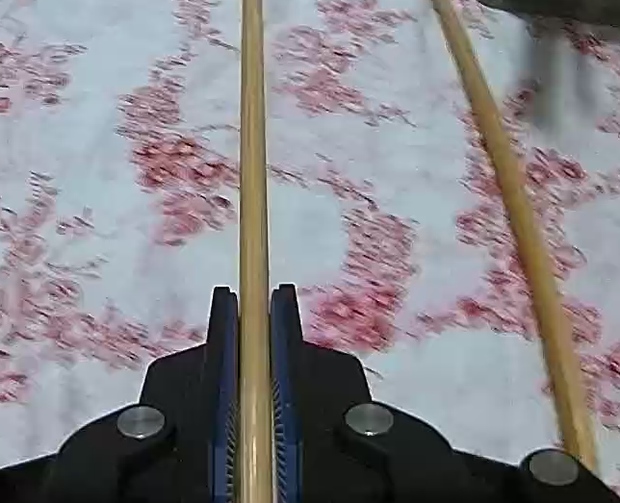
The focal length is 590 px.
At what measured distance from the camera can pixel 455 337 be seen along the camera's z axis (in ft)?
0.453

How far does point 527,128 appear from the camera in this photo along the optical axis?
0.581 feet

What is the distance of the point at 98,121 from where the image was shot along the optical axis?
15.3 centimetres

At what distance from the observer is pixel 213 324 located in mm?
107

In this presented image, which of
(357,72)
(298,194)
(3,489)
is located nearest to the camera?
(3,489)

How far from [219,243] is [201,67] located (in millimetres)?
61

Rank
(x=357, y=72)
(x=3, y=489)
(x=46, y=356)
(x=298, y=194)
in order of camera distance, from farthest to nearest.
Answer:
(x=357, y=72) → (x=298, y=194) → (x=46, y=356) → (x=3, y=489)

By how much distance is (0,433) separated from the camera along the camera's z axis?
0.109 meters

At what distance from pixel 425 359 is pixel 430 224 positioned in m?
0.037

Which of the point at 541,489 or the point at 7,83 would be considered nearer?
the point at 541,489

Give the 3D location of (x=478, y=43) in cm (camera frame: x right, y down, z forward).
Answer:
(6.1, -7.2, 19.6)

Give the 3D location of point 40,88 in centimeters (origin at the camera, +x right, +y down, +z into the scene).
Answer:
(-7.8, -4.6, 15.5)

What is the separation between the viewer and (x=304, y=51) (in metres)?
0.179

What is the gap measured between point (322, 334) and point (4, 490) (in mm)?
80

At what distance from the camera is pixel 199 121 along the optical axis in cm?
15.8

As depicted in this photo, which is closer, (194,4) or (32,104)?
(32,104)

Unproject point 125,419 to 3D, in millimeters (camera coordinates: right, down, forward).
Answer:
(-25, 24, 79)

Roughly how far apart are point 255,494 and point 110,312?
0.052 metres

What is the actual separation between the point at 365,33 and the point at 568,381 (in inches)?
4.97

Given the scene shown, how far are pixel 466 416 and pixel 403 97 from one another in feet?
0.317

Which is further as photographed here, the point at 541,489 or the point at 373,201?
the point at 373,201

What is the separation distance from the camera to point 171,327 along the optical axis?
129 mm

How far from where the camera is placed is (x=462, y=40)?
0.620ft
